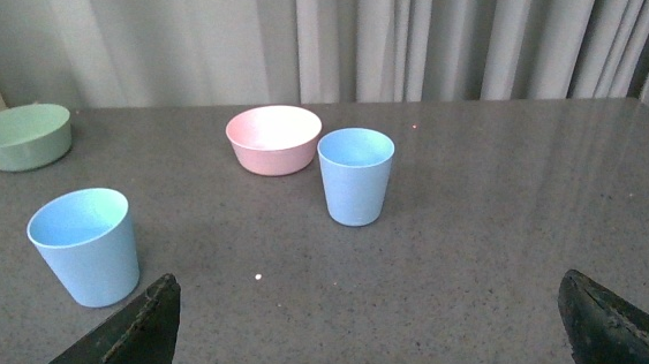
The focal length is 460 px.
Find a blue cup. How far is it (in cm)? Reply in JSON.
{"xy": [97, 274], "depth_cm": 36.9}
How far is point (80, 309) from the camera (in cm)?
39.1
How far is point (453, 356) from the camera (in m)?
0.350
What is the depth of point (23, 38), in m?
0.692
